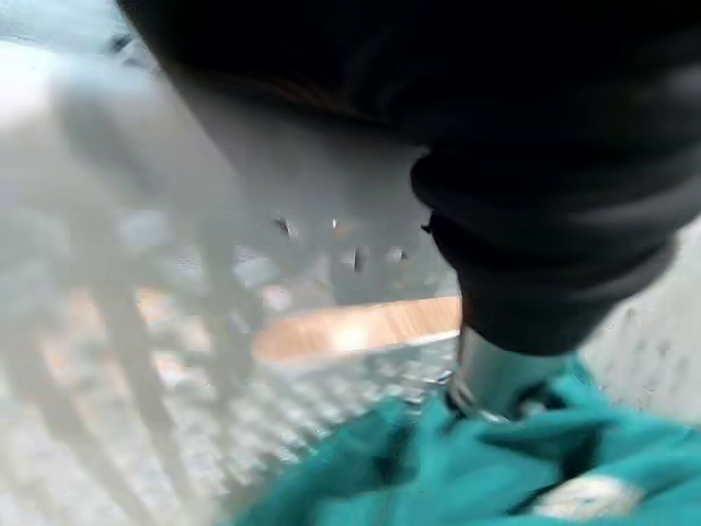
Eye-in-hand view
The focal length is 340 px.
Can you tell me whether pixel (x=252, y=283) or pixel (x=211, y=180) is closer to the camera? Pixel (x=211, y=180)
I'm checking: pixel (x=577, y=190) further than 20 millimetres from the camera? Yes
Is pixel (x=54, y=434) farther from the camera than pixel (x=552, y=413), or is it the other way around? Pixel (x=552, y=413)
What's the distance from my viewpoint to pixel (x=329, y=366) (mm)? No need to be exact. 118 millimetres
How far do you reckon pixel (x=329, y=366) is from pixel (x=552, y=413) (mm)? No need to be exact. 70 millimetres
